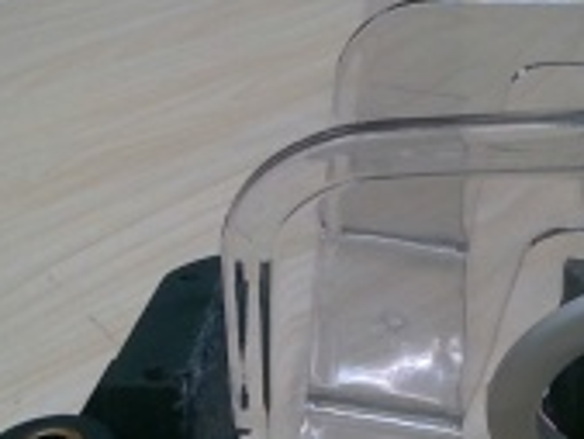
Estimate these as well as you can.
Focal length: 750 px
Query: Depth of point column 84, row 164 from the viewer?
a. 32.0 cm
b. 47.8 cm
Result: a
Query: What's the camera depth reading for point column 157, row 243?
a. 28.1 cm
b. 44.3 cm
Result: a
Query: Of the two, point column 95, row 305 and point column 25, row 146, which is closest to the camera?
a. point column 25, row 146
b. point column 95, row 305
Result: b
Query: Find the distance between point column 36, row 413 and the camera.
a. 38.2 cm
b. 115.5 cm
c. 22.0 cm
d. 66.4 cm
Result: c
